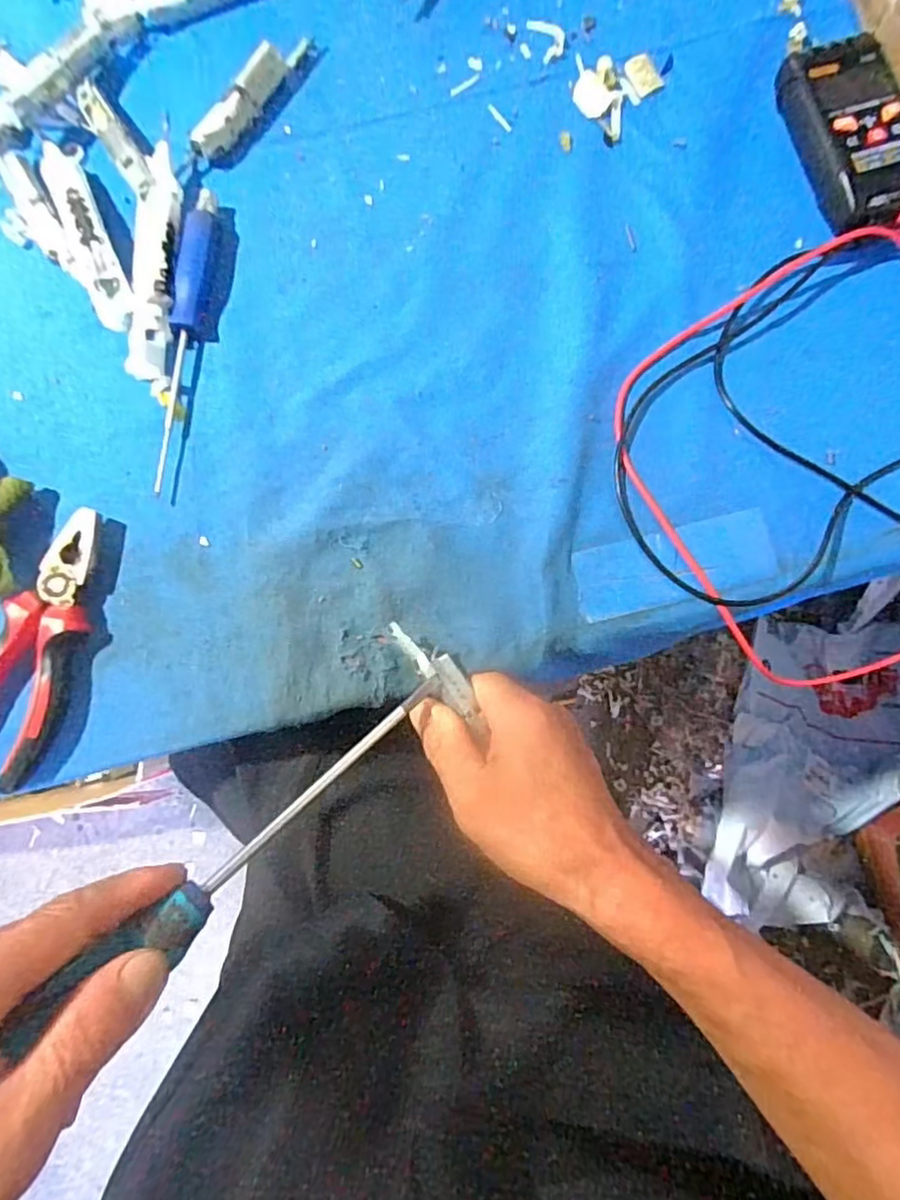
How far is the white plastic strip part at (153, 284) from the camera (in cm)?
38.6
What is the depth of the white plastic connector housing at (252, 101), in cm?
40.2
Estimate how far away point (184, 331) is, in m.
0.378
